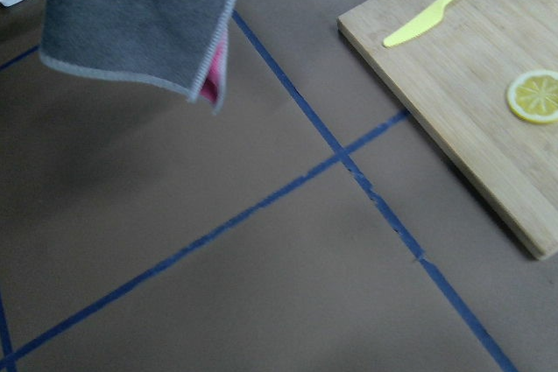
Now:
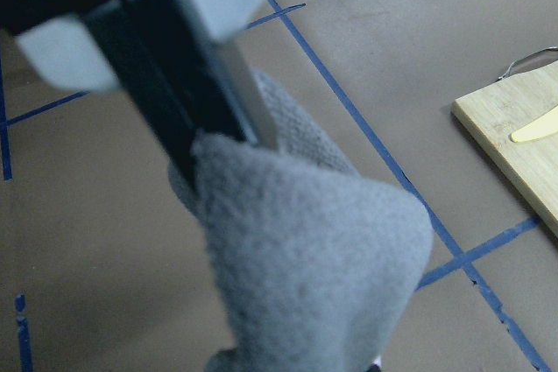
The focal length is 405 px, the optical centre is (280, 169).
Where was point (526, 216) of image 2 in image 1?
[397, 111]
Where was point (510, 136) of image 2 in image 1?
[382, 42]
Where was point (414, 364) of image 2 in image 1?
[298, 241]
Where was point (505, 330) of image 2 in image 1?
[373, 205]
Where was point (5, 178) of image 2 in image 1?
out of view
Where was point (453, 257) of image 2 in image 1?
[333, 153]
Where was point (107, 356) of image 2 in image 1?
[52, 270]
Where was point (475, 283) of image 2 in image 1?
[350, 171]
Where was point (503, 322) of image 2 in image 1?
[372, 199]
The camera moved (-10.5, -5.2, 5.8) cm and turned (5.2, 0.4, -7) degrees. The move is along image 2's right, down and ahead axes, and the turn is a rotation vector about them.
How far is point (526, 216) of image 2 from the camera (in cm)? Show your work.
In image 1: (397, 111)
Lens distortion: small
With the camera's turn undone = (397, 111) rotated by (-5.2, -0.4, 7) degrees = (397, 162)
Parallax in x = 397 - 526 = -129 px
Pixels from centre = 397 - 280 = 117 px
Depth = (focal length * move right - pixels from centre * move ahead) / parallax = (405 * (-10.5) - 117 * 5.8) / (-129) = (-4252.5 - 678.6) / (-129) = -4931.1 / (-129) = 38.2 cm
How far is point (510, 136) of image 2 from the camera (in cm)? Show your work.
In image 1: (382, 42)
Lens distortion: small
With the camera's turn undone = (382, 42) rotated by (-5.2, -0.4, 7) degrees = (389, 94)
Parallax in x = 389 - 510 = -121 px
Pixels from centre = 389 - 280 = 109 px
Depth = (focal length * move right - pixels from centre * move ahead) / parallax = (405 * (-10.5) - 109 * 5.8) / (-121) = (-4252.5 - 632.2) / (-121) = -4884.7 / (-121) = 40.4 cm
